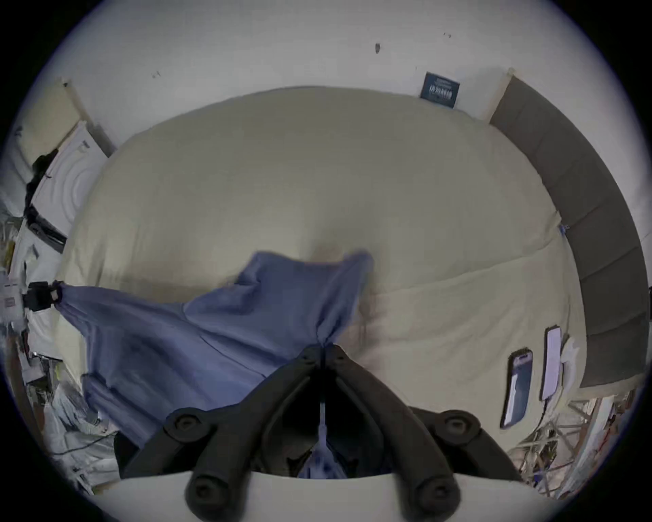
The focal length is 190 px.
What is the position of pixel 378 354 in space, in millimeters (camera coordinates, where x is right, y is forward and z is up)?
(67, 225, -120)

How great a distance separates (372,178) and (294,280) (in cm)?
24.3

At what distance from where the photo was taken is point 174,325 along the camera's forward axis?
186 mm

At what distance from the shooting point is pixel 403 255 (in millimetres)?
272

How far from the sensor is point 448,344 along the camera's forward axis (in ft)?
0.736

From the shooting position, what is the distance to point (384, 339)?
0.232 metres

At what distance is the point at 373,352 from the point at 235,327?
169 mm

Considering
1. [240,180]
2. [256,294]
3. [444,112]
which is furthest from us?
[444,112]

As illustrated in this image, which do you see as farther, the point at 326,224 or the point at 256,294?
the point at 326,224

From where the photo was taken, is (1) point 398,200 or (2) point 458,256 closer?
(2) point 458,256

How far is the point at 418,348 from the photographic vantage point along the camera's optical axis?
0.738ft

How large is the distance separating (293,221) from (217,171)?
237 mm

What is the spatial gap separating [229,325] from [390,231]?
0.255 meters

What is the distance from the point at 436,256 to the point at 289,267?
221 millimetres

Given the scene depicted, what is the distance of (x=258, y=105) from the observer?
0.499 m

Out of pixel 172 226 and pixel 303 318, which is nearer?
pixel 303 318

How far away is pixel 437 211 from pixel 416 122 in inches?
14.12

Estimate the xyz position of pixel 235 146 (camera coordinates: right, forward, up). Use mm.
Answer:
(-222, 384, 282)

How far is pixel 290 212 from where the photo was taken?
0.300 m

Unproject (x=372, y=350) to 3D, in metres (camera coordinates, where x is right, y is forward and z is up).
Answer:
(0.059, 0.227, -0.115)

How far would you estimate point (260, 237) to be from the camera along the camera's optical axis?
28.4 cm

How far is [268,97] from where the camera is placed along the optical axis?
53.3 cm

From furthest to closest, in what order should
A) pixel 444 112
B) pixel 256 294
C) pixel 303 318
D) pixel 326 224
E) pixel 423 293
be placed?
pixel 444 112 → pixel 326 224 → pixel 423 293 → pixel 256 294 → pixel 303 318
